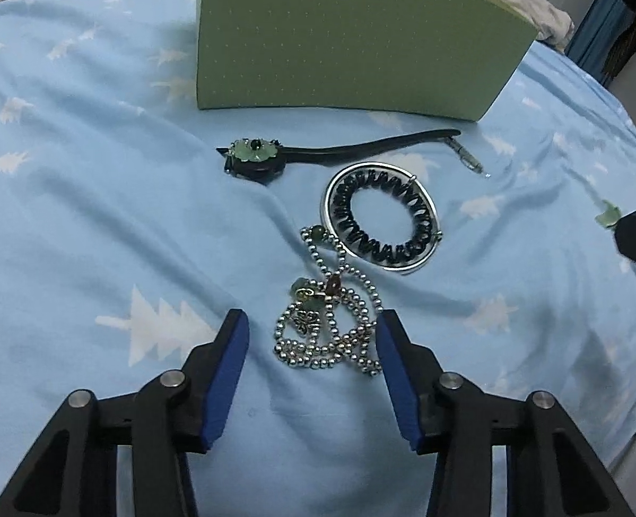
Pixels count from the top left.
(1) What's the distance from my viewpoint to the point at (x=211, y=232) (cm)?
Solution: ~14 centimeters
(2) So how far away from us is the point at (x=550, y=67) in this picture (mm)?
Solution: ~509 millimeters
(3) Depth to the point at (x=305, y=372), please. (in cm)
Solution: ~12 centimeters
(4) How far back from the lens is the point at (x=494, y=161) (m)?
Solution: ~0.22 meters
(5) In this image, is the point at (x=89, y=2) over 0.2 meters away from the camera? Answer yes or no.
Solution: Yes
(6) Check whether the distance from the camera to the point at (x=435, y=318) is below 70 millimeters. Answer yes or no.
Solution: No
